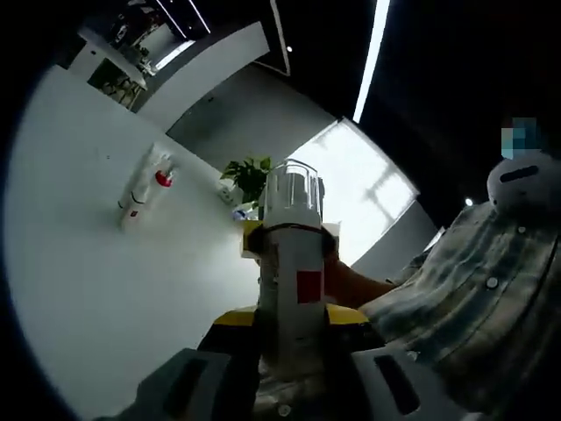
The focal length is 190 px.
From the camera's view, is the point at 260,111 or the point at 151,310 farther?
the point at 260,111

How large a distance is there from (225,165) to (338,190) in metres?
1.726

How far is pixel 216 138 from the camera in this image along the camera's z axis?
2.659 m

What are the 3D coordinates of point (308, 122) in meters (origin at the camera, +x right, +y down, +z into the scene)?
(0.304, -1.559, 2.586)

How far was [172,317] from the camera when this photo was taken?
0.245 m

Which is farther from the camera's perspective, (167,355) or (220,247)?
(220,247)

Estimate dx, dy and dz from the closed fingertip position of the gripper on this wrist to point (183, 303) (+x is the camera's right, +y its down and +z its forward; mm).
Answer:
(-202, 108, 170)

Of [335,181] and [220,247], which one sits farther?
[335,181]

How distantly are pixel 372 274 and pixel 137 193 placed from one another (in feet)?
8.749

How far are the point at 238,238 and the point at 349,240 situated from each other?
1.953 metres

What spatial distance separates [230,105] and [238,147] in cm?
93.3

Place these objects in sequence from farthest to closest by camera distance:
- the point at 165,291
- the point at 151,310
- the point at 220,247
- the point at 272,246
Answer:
the point at 220,247 > the point at 165,291 > the point at 151,310 > the point at 272,246

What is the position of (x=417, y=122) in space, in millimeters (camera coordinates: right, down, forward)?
(1620, -1254, 1652)

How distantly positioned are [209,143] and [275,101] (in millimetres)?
1306

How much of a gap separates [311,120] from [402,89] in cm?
150.7

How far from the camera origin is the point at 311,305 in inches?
3.43

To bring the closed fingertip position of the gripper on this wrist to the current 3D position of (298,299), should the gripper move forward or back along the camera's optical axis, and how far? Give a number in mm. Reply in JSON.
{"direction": "back", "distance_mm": 38}

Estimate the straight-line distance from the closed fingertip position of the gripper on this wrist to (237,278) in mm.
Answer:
476

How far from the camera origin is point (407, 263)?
7.547ft

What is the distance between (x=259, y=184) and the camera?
107.5cm

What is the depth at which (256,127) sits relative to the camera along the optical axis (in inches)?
103.43

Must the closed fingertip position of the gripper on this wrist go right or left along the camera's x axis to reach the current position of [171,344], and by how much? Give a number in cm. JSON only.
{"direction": "left", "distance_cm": 18.2}

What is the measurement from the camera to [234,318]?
3.43 inches

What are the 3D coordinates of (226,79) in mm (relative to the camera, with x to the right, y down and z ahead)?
(-1237, -2849, 2728)

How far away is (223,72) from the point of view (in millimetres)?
1932

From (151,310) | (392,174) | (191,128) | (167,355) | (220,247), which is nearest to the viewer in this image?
(167,355)

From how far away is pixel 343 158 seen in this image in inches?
100.45
